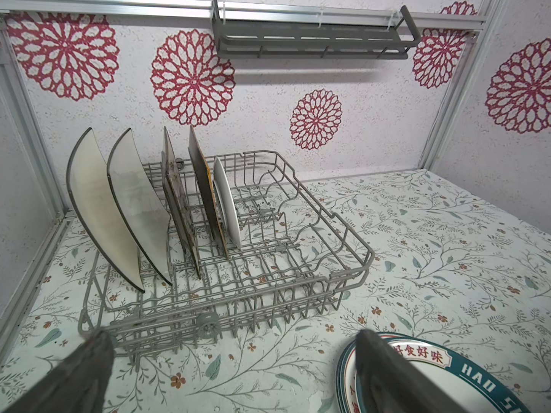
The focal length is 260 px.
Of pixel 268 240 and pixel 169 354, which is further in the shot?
pixel 268 240

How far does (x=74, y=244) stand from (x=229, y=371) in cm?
41.7

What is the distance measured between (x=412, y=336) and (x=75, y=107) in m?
0.80

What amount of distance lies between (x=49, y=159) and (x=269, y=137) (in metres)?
0.58

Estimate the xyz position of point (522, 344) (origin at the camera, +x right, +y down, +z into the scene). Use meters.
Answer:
(0.370, 0.196, 0.459)

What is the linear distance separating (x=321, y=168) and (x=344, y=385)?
646 mm

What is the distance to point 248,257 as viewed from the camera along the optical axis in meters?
0.53

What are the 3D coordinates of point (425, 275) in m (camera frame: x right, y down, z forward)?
(0.285, 0.124, 0.552)

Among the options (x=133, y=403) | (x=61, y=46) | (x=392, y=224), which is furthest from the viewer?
(x=392, y=224)

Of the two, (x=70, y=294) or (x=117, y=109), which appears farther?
(x=117, y=109)

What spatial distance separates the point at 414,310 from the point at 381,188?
423 mm

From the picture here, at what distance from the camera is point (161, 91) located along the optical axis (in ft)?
1.92

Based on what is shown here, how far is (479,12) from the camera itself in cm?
80.9

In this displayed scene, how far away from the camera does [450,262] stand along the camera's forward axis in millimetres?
594

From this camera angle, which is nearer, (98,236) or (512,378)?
(98,236)

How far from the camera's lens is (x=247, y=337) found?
1.298 ft

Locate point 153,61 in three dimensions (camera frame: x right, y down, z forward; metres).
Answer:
(-0.285, -0.317, 0.549)

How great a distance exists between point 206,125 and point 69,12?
349 millimetres

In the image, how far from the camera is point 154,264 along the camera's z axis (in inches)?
15.39

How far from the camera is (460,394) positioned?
360mm

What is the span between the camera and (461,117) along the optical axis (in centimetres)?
91.6

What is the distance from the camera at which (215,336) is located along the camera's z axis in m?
0.38

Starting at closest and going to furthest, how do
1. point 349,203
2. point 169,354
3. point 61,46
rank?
point 169,354
point 61,46
point 349,203
